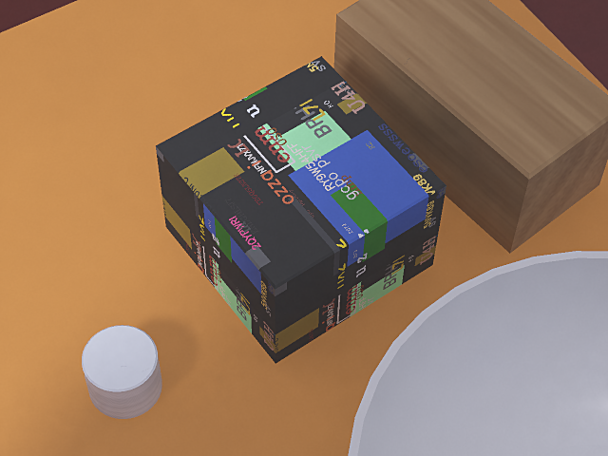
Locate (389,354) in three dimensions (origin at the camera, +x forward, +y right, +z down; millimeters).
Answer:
(448, 29, 43)

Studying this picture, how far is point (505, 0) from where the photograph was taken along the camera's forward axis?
611mm

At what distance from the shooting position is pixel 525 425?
48.3cm

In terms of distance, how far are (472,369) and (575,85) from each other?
0.12m

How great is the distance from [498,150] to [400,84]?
5.3 cm

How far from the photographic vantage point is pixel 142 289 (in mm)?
521

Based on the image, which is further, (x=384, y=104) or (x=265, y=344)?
(x=384, y=104)

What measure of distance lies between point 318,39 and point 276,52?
2.0 centimetres

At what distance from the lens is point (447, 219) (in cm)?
54.1

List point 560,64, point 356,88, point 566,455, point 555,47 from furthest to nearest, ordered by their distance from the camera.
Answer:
1. point 555,47
2. point 356,88
3. point 560,64
4. point 566,455

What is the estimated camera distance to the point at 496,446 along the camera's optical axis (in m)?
0.48

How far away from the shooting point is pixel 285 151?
0.49 m

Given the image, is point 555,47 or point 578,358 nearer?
point 578,358

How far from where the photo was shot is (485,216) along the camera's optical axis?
20.85 inches

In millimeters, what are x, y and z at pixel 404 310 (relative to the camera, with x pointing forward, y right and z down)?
(517, 39, 32)

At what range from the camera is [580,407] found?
0.49 meters

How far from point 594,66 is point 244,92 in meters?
1.25

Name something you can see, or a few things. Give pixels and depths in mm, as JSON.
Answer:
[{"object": "cylinder", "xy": [122, 371], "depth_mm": 474}]
